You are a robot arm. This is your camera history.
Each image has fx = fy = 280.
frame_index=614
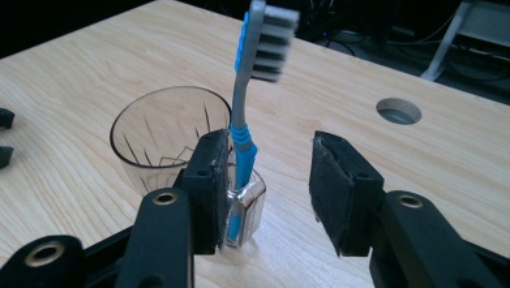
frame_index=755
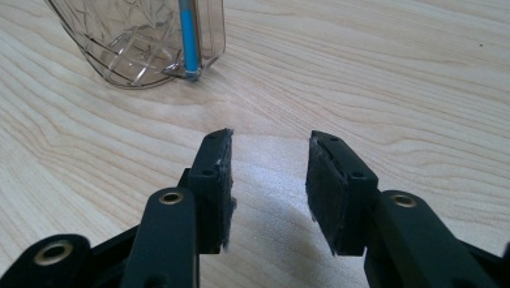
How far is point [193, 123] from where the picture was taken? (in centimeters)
15.6cm
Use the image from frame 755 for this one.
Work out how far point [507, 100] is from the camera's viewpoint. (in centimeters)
15.4cm
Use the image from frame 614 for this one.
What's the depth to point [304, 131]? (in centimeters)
31.7cm
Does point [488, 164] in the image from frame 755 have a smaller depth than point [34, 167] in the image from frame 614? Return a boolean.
True
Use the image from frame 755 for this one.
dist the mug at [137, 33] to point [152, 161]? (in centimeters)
6.9cm
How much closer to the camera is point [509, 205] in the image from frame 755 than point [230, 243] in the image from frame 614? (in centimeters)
9.5cm
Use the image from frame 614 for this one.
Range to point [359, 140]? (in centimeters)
30.6cm
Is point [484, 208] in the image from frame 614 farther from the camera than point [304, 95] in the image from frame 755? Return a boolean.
True
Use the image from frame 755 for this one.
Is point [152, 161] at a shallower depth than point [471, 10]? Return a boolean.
True
